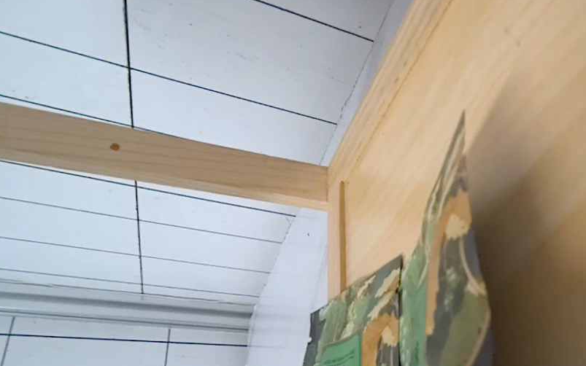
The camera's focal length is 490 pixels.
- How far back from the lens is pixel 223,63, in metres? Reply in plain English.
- The distance between the lens and pixel 223,63 is 0.358 m.
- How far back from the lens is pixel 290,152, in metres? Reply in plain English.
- The distance between the lens and pixel 290,152 is 0.423 m.
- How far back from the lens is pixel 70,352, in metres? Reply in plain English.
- The distance between the lens and pixel 70,352 is 0.678 m.
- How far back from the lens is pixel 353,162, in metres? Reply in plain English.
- The distance between the lens and pixel 353,162 is 0.225 m.
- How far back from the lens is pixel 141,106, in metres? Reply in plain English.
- The distance between the lens and pixel 141,106 is 0.399 m.
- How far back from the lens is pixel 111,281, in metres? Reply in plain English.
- The distance between the lens and pixel 111,281 is 0.653 m.
